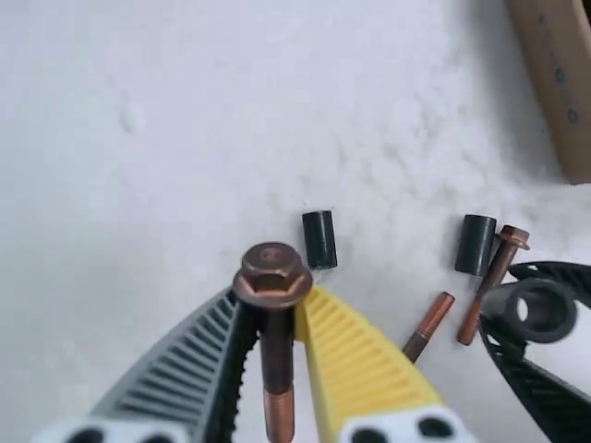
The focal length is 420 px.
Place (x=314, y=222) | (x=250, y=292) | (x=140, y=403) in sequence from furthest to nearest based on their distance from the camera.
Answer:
(x=314, y=222), (x=250, y=292), (x=140, y=403)

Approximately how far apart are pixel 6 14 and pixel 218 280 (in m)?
0.23

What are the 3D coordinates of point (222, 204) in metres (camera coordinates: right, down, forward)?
(-0.048, -0.012, 0.265)

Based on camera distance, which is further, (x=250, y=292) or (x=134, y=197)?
(x=134, y=197)

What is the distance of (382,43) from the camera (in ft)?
0.82

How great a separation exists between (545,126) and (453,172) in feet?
0.20

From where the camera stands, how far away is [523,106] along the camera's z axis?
245mm

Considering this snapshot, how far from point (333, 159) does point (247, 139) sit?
0.182ft

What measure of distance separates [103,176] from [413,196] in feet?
0.65

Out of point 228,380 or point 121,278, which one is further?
point 121,278

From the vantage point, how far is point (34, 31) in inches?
10.95

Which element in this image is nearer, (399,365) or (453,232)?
(399,365)

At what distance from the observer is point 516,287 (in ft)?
0.42

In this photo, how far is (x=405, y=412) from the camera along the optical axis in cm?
7.6

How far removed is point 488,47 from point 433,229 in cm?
11.1

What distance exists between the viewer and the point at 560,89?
0.24 m

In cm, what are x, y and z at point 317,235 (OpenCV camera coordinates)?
(1.2, 0.7, 24.3)

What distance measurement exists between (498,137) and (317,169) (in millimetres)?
107

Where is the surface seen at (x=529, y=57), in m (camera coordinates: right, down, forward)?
(0.139, -0.099, 0.249)

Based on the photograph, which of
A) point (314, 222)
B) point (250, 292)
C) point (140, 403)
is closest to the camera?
point (140, 403)

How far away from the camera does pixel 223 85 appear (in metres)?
0.26

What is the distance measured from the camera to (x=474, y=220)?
0.24 m

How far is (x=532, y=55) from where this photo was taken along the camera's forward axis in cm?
24.7
